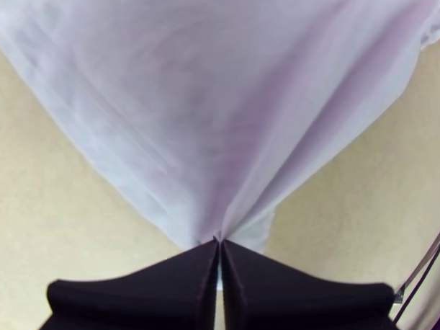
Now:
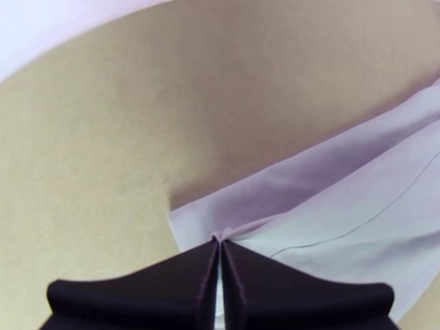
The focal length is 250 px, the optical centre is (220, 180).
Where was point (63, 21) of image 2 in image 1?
out of view
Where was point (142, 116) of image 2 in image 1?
out of view
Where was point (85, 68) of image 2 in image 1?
out of view
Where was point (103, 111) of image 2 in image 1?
out of view
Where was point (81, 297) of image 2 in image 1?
on the gripper
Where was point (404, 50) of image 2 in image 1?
out of view
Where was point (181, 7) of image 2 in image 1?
out of view
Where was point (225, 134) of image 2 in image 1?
out of view
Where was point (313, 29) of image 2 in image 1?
out of view
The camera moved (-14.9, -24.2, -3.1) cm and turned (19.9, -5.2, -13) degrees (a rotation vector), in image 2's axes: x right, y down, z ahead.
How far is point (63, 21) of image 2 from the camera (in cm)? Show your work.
In image 1: out of view, so can't triangulate
Depth ≈ 14.0 cm
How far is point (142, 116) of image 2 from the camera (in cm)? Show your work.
In image 1: out of view, so can't triangulate
Depth ≈ 16.1 cm
